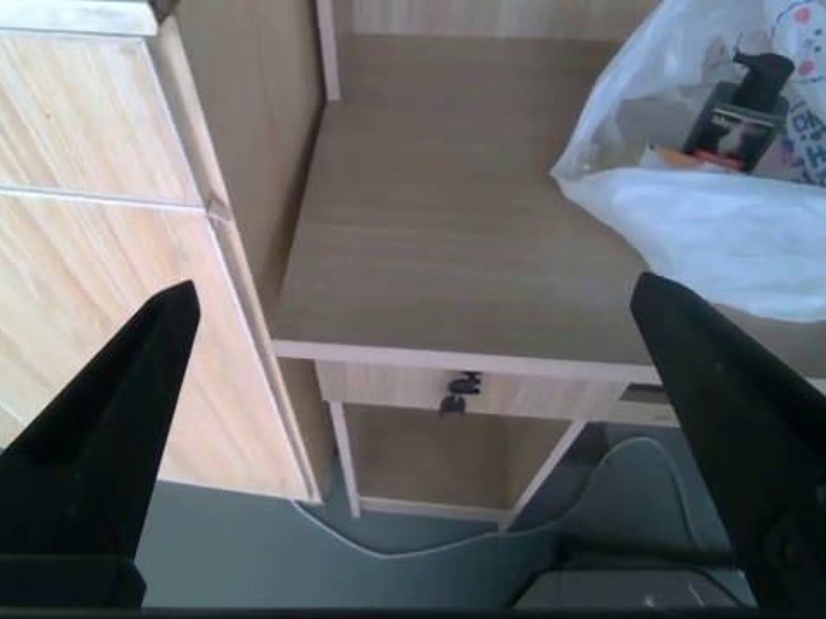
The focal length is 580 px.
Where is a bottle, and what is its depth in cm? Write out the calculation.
Pixel: (742, 121)
Opposite edges: (712, 93), (781, 128)
Apparent span = sqrt((781 - 712)**2 + (128 - 93)**2) = 77 px
Physical span ~ 6.1 cm
Distance from the camera = focal length * physical span / apparent span = 580 * 6.1 / 77 = 45.9 cm
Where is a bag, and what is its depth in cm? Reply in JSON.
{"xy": [780, 242], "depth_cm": 40.5}
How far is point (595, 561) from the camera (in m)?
1.00
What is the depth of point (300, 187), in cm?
60.4
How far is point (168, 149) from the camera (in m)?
0.37
